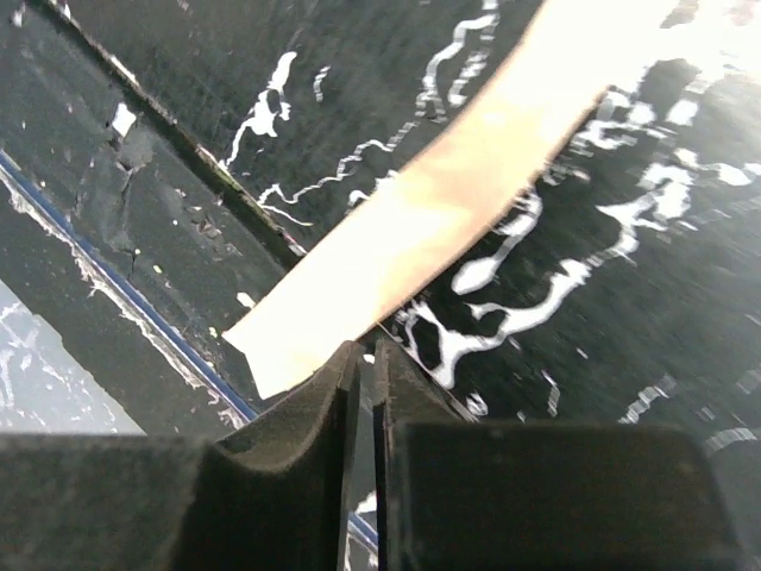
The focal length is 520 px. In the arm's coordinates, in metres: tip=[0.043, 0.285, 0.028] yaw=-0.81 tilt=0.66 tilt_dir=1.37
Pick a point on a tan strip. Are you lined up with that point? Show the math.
Tan strip: at (434, 208)
Where the gripper would land if lowered vertically: (388, 329)
Gap right in the picture ≈ 0.014 m
Gap up in the picture ≈ 0.039 m
Picture right, in the arm's axes = (cos(yaw), sin(yaw)) = (cos(-0.81), sin(-0.81)) = (0.689, -0.724)
Picture up, in the arm's axes = (-sin(yaw), cos(yaw)) = (0.724, 0.689)
Move = gap right · picture right + gap up · picture up = 0.014 · (0.689, -0.724) + 0.039 · (0.724, 0.689) = (0.038, 0.017) m
Goal = tip + move = (0.043, 0.285) + (0.038, 0.017) = (0.081, 0.302) m
Length of the move = √(0.038² + 0.017²) = 0.042 m
Lined up (within 0.02 m)? 0.042 ≥ 0.02, so no
